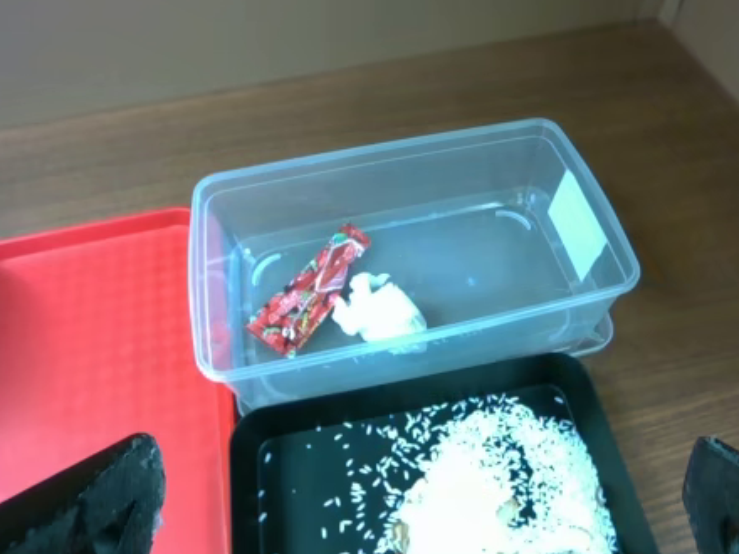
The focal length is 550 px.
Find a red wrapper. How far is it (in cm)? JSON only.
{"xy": [296, 311], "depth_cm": 46.2}
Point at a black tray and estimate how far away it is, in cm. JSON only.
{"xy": [284, 487], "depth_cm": 39.9}
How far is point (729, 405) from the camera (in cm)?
43.8
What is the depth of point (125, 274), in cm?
50.4
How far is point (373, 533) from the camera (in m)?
0.382
